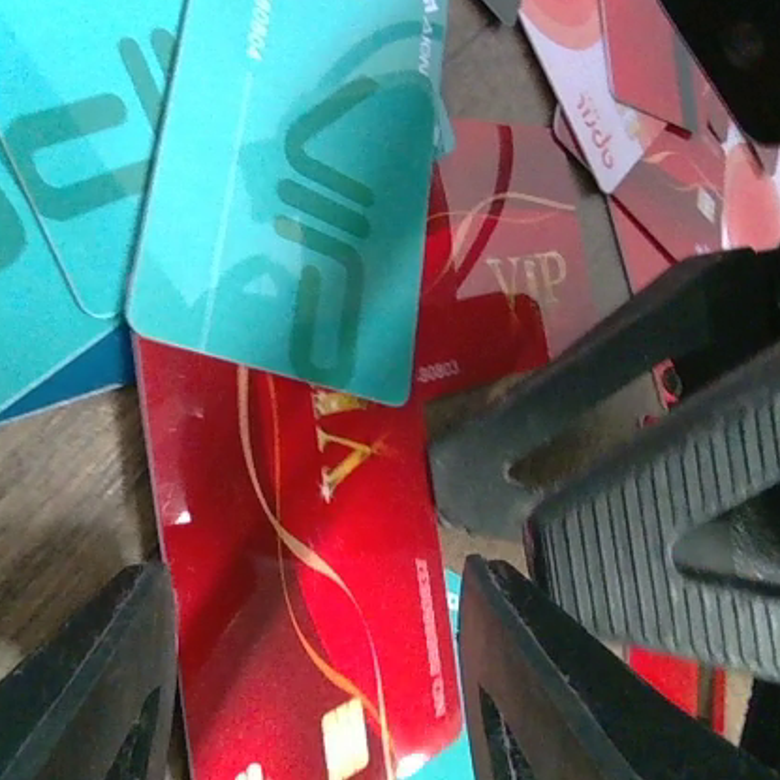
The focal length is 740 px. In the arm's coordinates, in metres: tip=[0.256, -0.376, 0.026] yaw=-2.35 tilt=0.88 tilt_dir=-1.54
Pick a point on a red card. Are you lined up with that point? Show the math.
Red card: at (297, 617)
Where the gripper would land, going straight down: (252, 592)
Offset right in the image ≈ 0.008 m
Offset up in the image ≈ -0.004 m
Image right, in the arm's axes = (cos(yaw), sin(yaw)) = (cos(-2.35), sin(-2.35)) = (-0.703, -0.711)
Image up, in the arm's axes = (-sin(yaw), cos(yaw)) = (0.711, -0.703)
Move = offset right × image right + offset up × image up = 0.008 × (-0.703, -0.711) + (-0.004) × (0.711, -0.703) = (-0.008, -0.003) m
New position = tip + move = (0.256, -0.376) + (-0.008, -0.003) = (0.248, -0.379) m
Distance to move = √((-0.008)² + (-0.003)²) = 0.009 m
Lined up (within 0.02 m)? 0.009 < 0.02, so yes
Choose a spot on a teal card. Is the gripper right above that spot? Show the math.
Teal card: at (290, 202)
Where the gripper would land, going straight down: (252, 592)
Offset right in the image ≈ 0.005 m
Offset up in the image ≈ 0.059 m
Image right, in the arm's axes = (cos(yaw), sin(yaw)) = (cos(-2.35), sin(-2.35)) = (-0.703, -0.711)
Image up, in the arm's axes = (-sin(yaw), cos(yaw)) = (0.711, -0.703)
Move = offset right × image right + offset up × image up = 0.005 × (-0.703, -0.711) + 0.059 × (0.711, -0.703) = (0.038, -0.045) m
New position = tip + move = (0.256, -0.376) + (0.038, -0.045) = (0.294, -0.421) m
Distance to move = √(0.038² + (-0.045)²) = 0.059 m
Lined up (within 0.02 m)? 0.059 ≥ 0.02, so no
